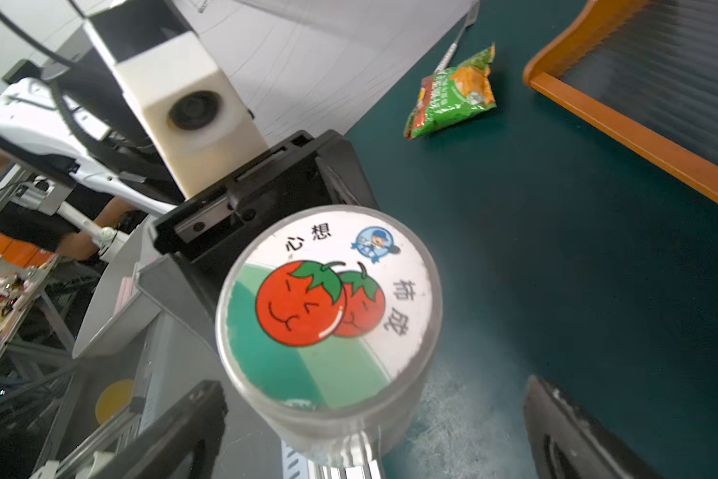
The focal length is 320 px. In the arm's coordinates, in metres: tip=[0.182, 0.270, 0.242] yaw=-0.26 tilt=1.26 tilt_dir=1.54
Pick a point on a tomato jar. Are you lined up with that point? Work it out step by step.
Tomato jar: pixel (330, 293)
Going straight down, the gripper lands at: (371, 401)
Error right in the image ~ -0.004 m
Error up in the image ~ 0.027 m
Image right, in the arm's axes = (cos(yaw), sin(yaw)) = (cos(-0.26), sin(-0.26)) = (0.966, -0.257)
Image up, in the arm's axes = (-sin(yaw), cos(yaw)) = (0.257, 0.966)
Move = error right * image right + error up * image up = -0.004 * (0.966, -0.257) + 0.027 * (0.257, 0.966) = (0.003, 0.027) m
Goal = tip + move = (0.182, 0.270) + (0.003, 0.027) = (0.185, 0.297) m
Length of the move = sqrt(0.003**2 + 0.027**2) = 0.027 m
Lined up (within 0.02 m)? 0.027 >= 0.02, so no
